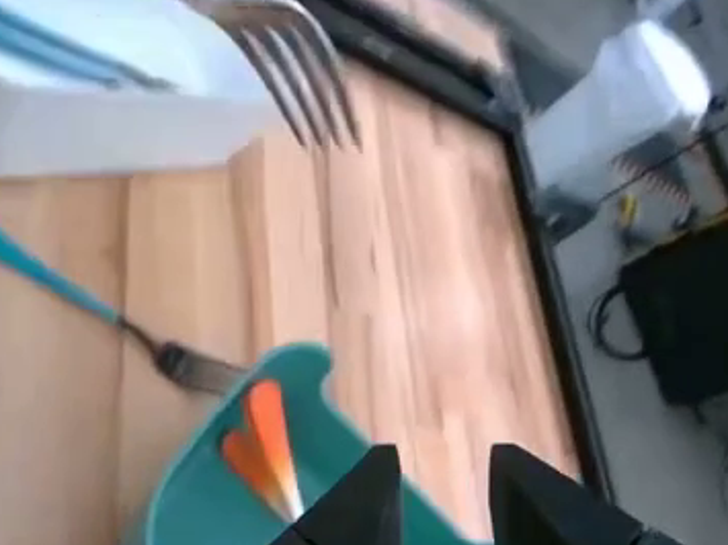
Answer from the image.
Q: Name the horizontal side of the gripper, as seen in the picture, where the blue-handled fork at (48, 279) is.
A: left
Q: Is the teal tray at (201, 535) within the 20 in mark from the gripper's fingertips when measured in a straight line? (yes/no)
A: yes
Q: On the screen, to get to the blue-handled fork at (48, 279), which vertical direction does the teal tray at (201, 535) need to take?
A: up
Q: After the gripper moves 7 in in its pointing direction, are the fingertips beyond the point level with the blue-handled fork at (48, 279)? (yes/no)
A: no
